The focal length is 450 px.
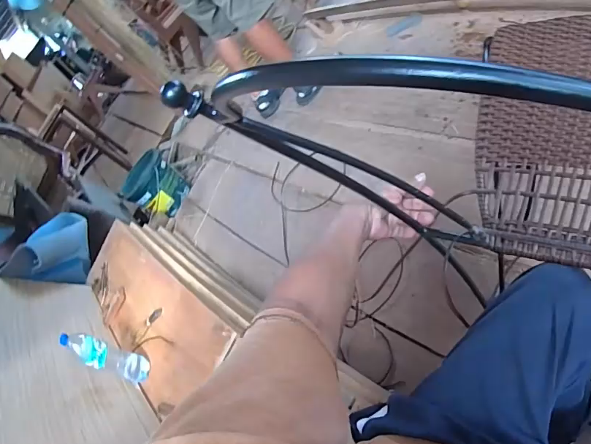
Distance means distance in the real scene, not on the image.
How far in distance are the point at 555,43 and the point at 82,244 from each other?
68.85 inches

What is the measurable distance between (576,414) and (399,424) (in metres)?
0.398

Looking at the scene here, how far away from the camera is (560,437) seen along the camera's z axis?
0.625 m

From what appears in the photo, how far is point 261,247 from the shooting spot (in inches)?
63.06

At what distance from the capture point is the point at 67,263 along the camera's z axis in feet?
5.469

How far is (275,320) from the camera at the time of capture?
35.2cm

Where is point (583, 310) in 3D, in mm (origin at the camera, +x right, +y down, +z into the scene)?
(332, 112, 444)

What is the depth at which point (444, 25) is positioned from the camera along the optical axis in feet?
4.978

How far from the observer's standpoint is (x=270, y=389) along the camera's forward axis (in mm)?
264

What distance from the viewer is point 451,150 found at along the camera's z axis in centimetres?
125.6

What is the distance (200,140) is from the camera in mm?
2492

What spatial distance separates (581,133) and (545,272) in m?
0.200

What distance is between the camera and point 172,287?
49.32 inches

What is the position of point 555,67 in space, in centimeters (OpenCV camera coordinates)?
(37.8, -23.4, 55.7)

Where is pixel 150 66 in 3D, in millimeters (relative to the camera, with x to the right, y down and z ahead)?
(-1035, -1007, 2818)
